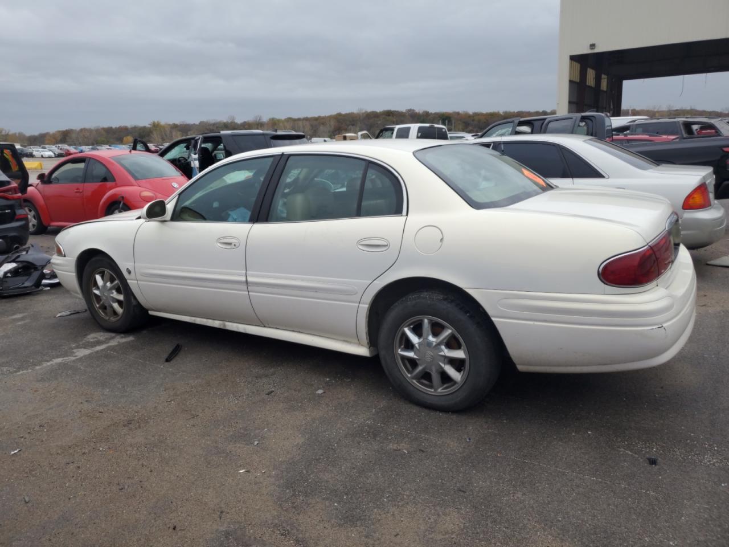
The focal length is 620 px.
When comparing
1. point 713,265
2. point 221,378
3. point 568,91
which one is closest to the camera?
point 221,378

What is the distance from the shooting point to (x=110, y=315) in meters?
5.43

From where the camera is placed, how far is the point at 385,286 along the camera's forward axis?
146 inches

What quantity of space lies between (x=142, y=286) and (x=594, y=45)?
24923mm

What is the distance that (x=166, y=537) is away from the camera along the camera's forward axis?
8.83 feet

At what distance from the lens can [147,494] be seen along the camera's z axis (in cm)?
301

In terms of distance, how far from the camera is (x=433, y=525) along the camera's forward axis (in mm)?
2680

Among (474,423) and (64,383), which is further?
(64,383)

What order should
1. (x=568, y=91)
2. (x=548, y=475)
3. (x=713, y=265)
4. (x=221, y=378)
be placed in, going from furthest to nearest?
(x=568, y=91)
(x=713, y=265)
(x=221, y=378)
(x=548, y=475)

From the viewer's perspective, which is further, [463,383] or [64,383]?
[64,383]

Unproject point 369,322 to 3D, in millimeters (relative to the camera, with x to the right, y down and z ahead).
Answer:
(34, 308, 3896)

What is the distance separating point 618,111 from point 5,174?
36.1 metres

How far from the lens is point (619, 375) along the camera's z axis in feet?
13.5

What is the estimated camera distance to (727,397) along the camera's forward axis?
3691 mm

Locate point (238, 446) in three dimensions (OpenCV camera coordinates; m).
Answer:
(-0.70, 0.95, 3.43)

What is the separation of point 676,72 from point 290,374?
117 feet

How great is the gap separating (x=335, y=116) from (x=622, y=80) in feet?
126

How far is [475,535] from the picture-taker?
2.60 metres

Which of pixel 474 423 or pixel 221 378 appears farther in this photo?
pixel 221 378

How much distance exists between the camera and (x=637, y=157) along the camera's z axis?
22.5ft

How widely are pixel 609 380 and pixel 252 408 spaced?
2.30 metres

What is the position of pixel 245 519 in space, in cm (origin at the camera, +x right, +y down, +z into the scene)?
(-53, 110, 279)

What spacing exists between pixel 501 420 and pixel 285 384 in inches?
58.4
